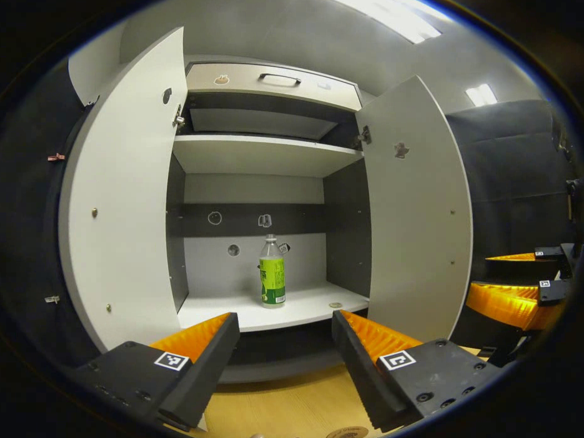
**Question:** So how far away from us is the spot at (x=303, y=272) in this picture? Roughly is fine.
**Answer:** It's roughly 0.68 meters from the lens.

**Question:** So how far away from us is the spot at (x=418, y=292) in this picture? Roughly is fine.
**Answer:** It's roughly 0.32 meters from the lens.

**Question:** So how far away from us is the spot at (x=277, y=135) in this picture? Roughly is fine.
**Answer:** It's roughly 0.67 meters from the lens.

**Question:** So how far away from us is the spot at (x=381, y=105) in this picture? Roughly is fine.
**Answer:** It's roughly 0.39 meters from the lens.

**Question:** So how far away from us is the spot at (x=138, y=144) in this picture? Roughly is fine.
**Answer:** It's roughly 0.19 meters from the lens.

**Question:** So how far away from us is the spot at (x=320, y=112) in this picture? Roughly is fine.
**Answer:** It's roughly 0.51 meters from the lens.

